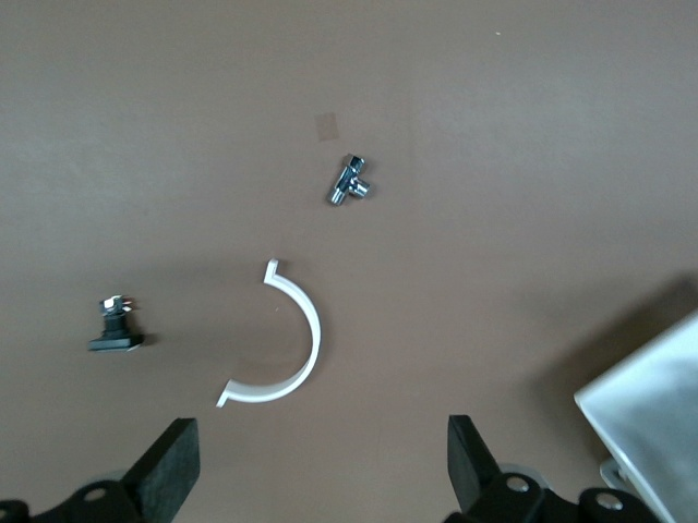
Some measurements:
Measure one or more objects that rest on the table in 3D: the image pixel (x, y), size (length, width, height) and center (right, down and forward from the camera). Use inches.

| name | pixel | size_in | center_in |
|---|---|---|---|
| black plastic part | [117, 336] | [2.2, 1.7, 1.0] | [-11.0, 3.3, 20.1] |
| white curved plastic piece | [233, 390] | [7.4, 3.8, 0.6] | [-3.4, 4.1, 20.4] |

